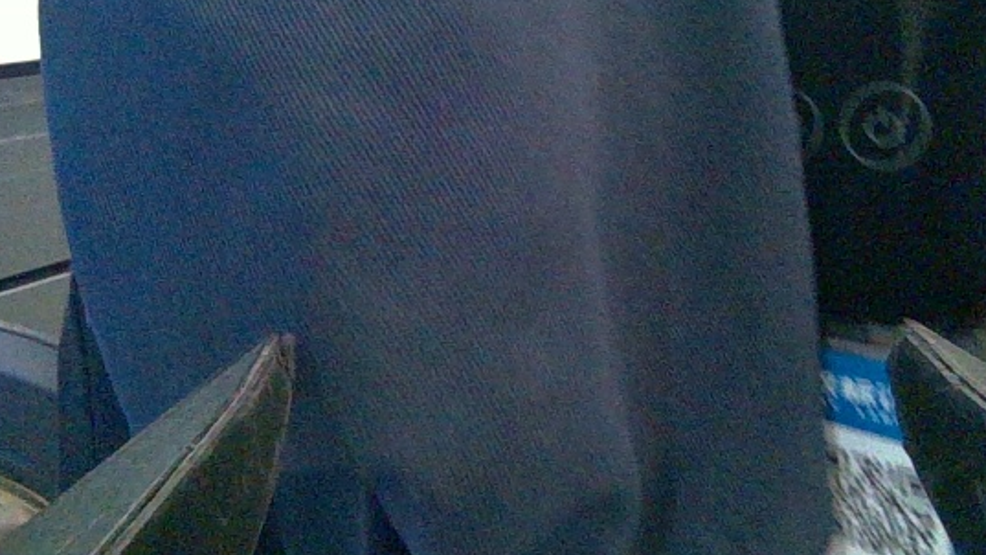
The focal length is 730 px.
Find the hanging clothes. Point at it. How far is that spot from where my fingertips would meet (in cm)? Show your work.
Where the fingertips would meet: pixel (566, 345), depth ≈ 10.0 cm
Hanging clothes: pixel (419, 157), depth ≈ 10.3 cm
Forward = object depth − fingertip depth = 10.3 − 10.0 = 0.3 cm
Right of the fingertips ≈ -2.0 cm
Down from the fingertips ≈ -2.6 cm
Total distance = √(forward² + right² + down²) = √(0.3² + (-2.0)² + (-2.6)²) = 3.3 cm
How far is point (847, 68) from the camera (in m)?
0.16
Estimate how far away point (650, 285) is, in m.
0.15
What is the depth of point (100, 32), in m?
0.11
